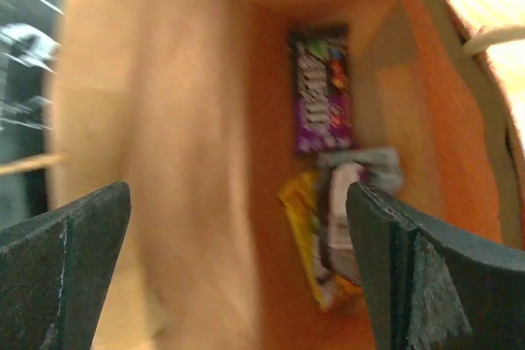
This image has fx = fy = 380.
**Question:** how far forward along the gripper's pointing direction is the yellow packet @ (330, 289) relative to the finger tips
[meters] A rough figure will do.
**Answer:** 0.04 m

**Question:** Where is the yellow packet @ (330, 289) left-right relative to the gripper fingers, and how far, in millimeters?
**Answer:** right by 76 mm

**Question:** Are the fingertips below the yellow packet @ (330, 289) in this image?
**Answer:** no

